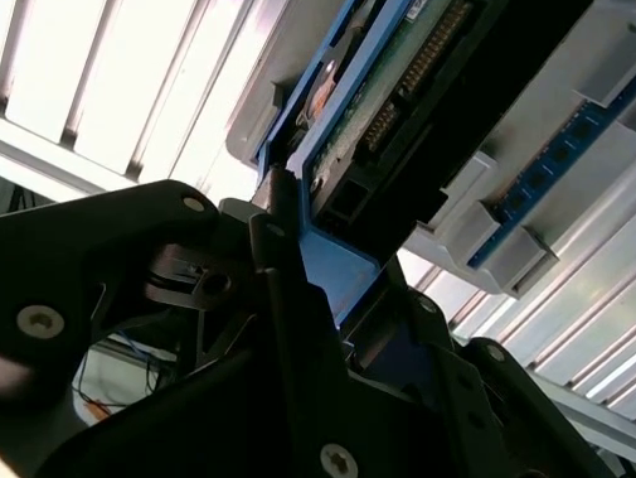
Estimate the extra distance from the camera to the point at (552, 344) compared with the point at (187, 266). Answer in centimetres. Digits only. 26.7
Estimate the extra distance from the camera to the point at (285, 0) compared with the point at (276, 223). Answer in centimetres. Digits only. 13.0
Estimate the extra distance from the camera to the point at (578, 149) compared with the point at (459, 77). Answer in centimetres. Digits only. 15.1
